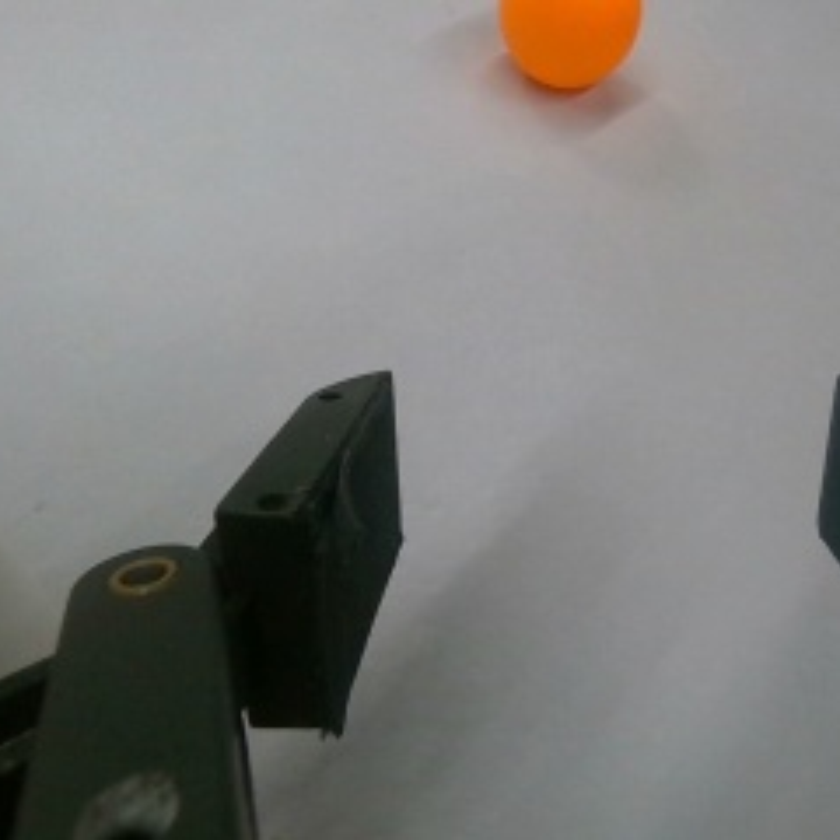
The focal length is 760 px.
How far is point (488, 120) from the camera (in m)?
0.21
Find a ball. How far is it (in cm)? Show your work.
Pixel: (572, 36)
Endpoints: (505, 47), (631, 47)
Apparent size = 631 - 505 = 126 px
Actual size ~ 3.5 cm
Depth = focal length * actual size / apparent size = 760 * 3.5 / 126 = 21.1 cm
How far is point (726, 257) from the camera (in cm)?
20.2
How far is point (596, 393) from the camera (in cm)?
17.2
